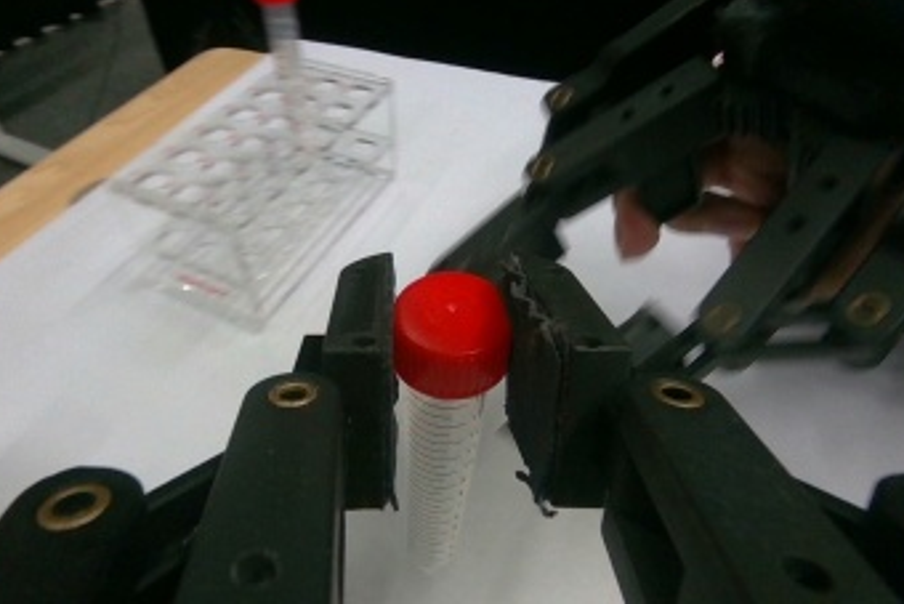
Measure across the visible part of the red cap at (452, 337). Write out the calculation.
Actual size: about 2.1 cm
Edge pixels: (452, 272), (452, 397)
Apparent size = 397 - 272 = 125 px
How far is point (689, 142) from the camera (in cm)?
15.0
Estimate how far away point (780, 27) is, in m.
0.131
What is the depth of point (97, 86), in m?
1.832
